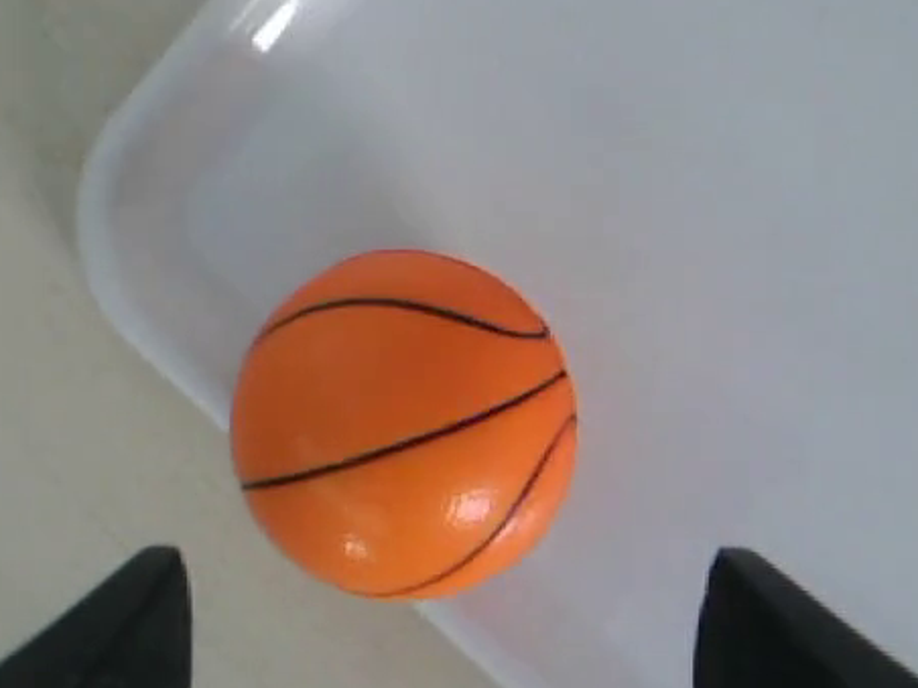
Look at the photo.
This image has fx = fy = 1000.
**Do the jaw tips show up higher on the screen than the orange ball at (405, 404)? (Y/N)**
N.

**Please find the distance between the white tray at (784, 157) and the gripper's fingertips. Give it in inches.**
I estimate 4.7 in.

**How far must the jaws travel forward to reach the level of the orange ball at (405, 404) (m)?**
0.030 m or so.

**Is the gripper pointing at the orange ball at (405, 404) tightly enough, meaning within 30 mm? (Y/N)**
Y.

